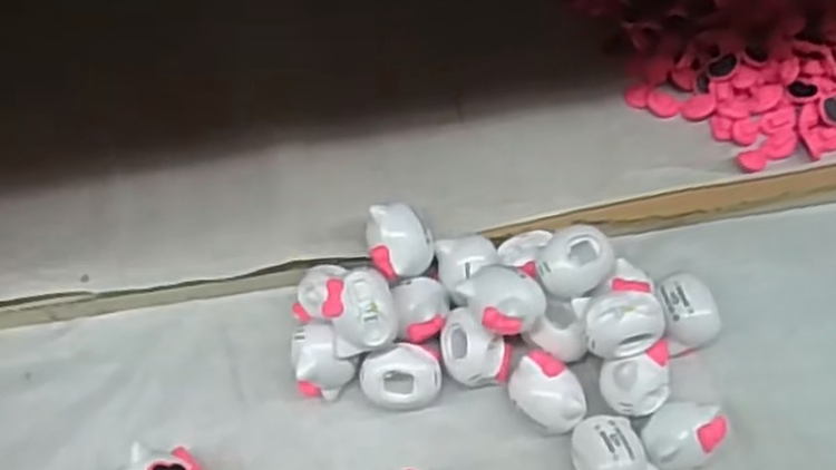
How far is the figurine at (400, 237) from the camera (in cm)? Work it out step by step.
Edge pixels: (395, 202), (395, 279)
Actual span ≈ 2.5 cm
Apparent span = 279 - 202 = 77 px
Focal length ≈ 880 px
Depth = focal length × actual span / apparent span = 880 × 2.5 / 77 = 28.6 cm
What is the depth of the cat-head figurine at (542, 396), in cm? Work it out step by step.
Edge pixels: (516, 366), (582, 418)
Actual span ≈ 2.7 cm
Apparent span = √((582 - 516)² + (418 - 366)²) = 84 px
Depth = focal length × actual span / apparent span = 880 × 2.7 / 84 = 28.3 cm
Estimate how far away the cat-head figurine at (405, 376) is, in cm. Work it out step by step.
Edge pixels: (359, 376), (442, 376)
Actual span ≈ 2.7 cm
Apparent span = 442 - 359 = 83 px
Depth = focal length × actual span / apparent span = 880 × 2.7 / 83 = 28.6 cm
